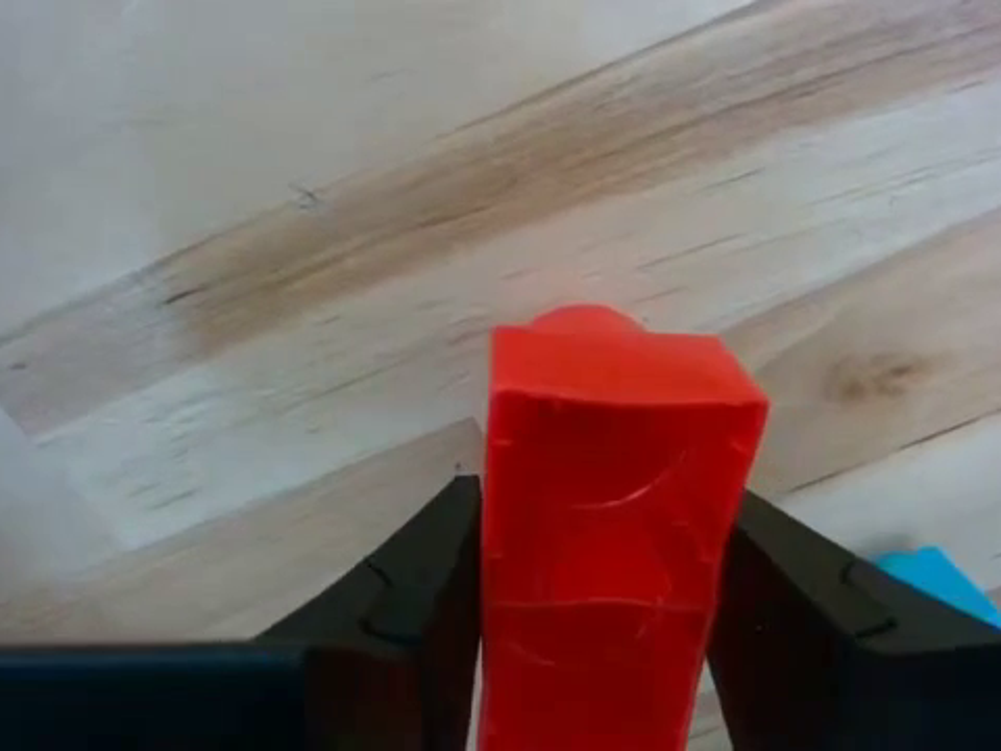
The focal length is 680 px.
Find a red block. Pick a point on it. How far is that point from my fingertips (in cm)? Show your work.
Where the fingertips would meet: at (590, 499), depth ≈ 11.0 cm
Red block: at (626, 405), depth ≈ 7.5 cm
Forward = object depth − fingertip depth = 7.5 − 11.0 = -3.5 cm
Right of the fingertips ≈ 0.1 cm
Down from the fingertips ≈ -1.6 cm
Total distance = √(forward² + right² + down²) = √((-3.5)² + 0.1² + (-1.6)²) = 3.8 cm
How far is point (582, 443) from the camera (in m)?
0.08
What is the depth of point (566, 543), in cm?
8.1
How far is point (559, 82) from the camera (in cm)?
9.4
